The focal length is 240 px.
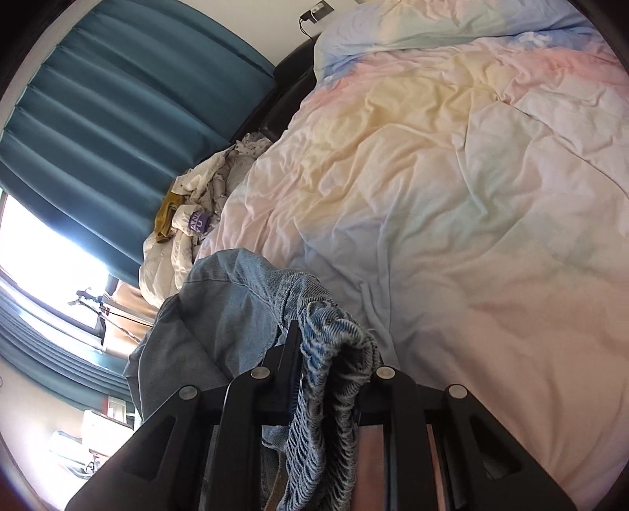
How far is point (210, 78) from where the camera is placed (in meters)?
1.072

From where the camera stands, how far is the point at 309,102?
53.9 cm

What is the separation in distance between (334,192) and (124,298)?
1.521 metres

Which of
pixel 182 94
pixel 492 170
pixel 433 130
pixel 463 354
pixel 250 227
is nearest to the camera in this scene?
pixel 463 354

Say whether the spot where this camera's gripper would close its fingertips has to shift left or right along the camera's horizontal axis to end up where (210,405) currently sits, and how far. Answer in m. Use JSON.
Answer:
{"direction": "left", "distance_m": 0.039}

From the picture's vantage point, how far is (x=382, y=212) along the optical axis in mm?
256

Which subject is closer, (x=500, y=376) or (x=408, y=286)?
(x=500, y=376)

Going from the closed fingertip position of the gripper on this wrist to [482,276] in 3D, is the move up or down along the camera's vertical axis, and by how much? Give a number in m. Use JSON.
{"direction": "up", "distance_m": 0.026}

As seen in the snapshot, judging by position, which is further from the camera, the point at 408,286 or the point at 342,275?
the point at 342,275

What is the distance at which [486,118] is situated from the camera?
189 millimetres

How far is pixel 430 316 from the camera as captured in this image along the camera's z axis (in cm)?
17.3

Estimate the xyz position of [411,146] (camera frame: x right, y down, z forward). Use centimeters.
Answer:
(11.1, -14.2, 25.3)

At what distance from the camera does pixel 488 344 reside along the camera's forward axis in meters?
0.127

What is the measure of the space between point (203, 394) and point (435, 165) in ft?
0.904

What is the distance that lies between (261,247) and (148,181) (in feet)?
4.063

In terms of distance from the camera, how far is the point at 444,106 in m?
0.235

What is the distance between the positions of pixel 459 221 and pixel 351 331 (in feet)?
0.537

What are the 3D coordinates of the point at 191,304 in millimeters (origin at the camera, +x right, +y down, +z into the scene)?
(-176, 56, 294)

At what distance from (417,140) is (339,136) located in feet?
0.466

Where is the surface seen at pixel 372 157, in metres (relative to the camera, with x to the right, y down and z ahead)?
(0.069, -0.140, 0.291)

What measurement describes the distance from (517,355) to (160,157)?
5.235ft

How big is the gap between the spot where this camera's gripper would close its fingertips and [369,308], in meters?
0.100

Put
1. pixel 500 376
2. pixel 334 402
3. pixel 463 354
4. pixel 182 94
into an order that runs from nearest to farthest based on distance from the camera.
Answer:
pixel 334 402
pixel 500 376
pixel 463 354
pixel 182 94

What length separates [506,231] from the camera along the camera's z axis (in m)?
0.154

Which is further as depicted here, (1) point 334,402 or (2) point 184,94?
(2) point 184,94

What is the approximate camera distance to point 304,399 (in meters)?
0.086

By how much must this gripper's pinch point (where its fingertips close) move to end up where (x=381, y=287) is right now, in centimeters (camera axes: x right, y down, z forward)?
(5.7, -1.4, 9.5)
